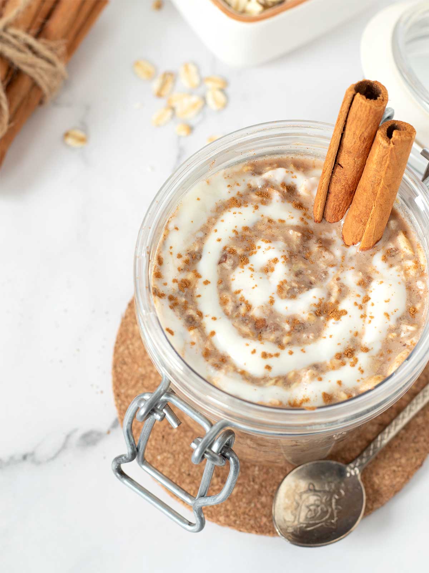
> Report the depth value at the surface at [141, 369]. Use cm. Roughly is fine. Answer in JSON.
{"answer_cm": 39}
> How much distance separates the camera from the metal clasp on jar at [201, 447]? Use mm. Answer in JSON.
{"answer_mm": 294}
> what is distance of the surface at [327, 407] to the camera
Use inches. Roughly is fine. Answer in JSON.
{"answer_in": 12}
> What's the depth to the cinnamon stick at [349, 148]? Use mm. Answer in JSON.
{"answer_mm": 312}
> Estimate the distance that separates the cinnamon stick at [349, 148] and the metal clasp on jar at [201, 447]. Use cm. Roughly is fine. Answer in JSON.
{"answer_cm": 11}
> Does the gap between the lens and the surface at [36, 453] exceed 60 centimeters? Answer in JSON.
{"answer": false}
